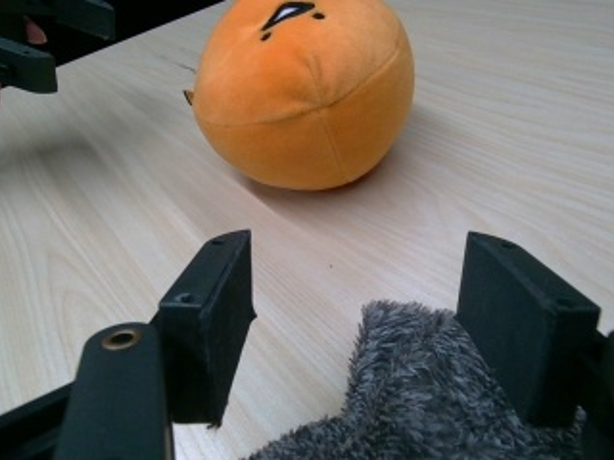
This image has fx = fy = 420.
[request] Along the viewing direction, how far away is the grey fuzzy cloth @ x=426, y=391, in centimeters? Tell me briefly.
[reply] The estimated depth of the grey fuzzy cloth @ x=426, y=391 from the camera is 12.7 centimeters.
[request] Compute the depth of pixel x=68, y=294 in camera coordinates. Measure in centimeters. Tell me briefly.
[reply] Pixel x=68, y=294 has a depth from the camera of 23.1 centimeters.
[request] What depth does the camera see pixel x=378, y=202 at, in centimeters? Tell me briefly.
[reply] Measured from the camera, pixel x=378, y=202 is 24.1 centimeters away.
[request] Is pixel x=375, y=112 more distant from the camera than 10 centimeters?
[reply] yes
